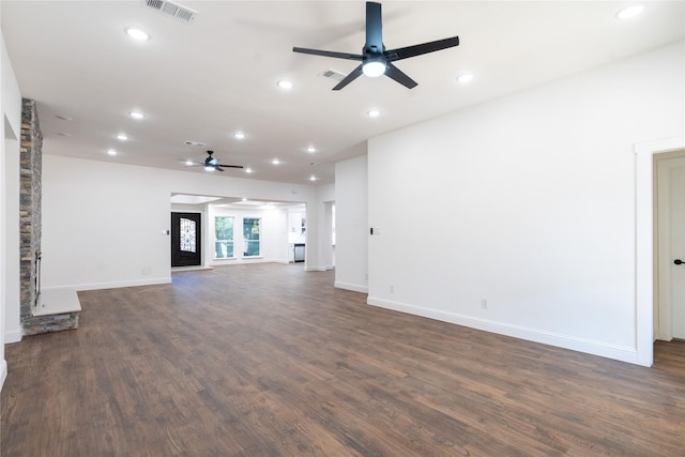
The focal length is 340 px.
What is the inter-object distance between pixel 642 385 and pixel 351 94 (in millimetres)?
3916

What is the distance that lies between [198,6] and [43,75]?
2.32 meters

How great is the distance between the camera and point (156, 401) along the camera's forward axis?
8.37 feet

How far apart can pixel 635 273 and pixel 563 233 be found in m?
0.69

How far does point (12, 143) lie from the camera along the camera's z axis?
376 cm

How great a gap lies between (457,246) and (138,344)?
4.13 m

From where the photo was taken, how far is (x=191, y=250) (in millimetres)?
12273

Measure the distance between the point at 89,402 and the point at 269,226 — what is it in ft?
40.1

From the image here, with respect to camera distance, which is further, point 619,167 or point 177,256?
point 177,256

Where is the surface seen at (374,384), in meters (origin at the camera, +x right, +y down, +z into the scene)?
(0.26, 1.30, 2.82)

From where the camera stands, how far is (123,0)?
2.38m

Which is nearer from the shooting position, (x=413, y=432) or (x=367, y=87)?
(x=413, y=432)

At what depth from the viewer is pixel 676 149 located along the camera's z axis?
300cm

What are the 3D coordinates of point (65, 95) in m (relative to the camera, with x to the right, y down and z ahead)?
(-3.30, -1.58, 4.03)

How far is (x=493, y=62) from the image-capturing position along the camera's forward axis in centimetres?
328

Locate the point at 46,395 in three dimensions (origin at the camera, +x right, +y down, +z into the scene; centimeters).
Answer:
(-232, 131, 264)

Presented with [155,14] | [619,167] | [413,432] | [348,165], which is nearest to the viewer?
[413,432]

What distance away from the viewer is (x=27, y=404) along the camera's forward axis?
2.50 metres

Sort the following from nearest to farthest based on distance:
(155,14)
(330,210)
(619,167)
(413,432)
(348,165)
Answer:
(413,432) → (155,14) → (619,167) → (348,165) → (330,210)

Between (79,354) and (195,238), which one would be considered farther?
(195,238)

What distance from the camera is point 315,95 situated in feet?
13.3

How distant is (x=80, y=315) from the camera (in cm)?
527

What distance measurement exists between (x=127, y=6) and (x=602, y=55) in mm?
4052
